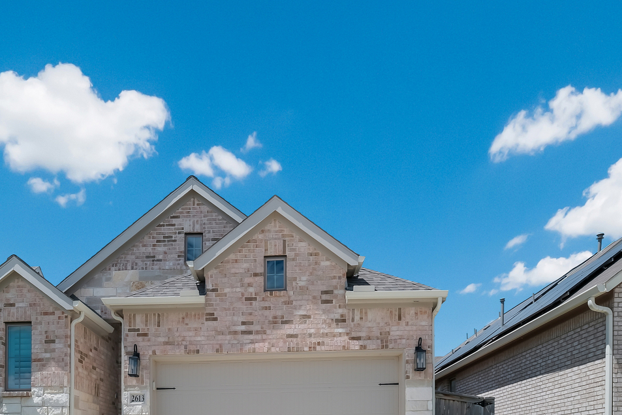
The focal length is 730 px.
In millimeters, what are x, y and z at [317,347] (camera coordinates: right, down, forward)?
(107, 2585, 13436)

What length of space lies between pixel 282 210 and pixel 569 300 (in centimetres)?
575

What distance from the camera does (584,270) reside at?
18833 millimetres

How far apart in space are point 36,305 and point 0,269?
1.06 metres

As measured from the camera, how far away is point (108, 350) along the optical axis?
652 inches

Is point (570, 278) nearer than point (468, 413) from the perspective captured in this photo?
No

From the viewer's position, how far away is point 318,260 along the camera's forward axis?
1365 cm

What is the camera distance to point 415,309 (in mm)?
13608

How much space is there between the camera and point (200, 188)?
59.3 feet

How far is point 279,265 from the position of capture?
45.1ft

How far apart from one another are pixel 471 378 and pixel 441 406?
9.93m

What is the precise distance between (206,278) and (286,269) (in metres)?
1.53

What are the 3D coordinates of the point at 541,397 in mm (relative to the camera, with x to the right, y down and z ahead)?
(5070, 4199, 16494)

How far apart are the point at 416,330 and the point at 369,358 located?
106cm

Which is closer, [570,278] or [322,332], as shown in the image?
[322,332]

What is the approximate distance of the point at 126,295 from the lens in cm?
1745

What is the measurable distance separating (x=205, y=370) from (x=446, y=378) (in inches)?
575

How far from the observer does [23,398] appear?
1379 centimetres

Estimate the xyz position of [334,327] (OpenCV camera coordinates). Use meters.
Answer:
(0.42, 2.23, 13.49)

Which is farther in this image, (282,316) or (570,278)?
(570,278)

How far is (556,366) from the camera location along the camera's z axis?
15.7 m
